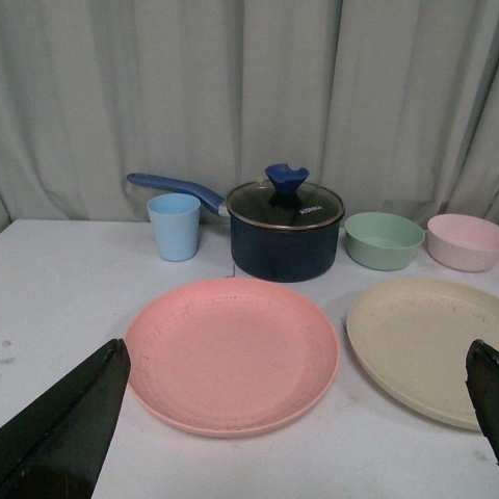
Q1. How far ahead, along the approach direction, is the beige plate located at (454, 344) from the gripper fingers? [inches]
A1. 11.0 in

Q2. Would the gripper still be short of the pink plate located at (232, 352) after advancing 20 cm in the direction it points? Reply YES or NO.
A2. YES

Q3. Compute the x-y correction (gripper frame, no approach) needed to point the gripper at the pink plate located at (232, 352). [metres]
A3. Left: 0.029 m / down: 0.251 m

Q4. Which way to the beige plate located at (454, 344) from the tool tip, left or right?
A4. Right

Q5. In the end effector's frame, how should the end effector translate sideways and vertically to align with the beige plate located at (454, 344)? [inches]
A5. Right: 8.8 in / down: 10.0 in

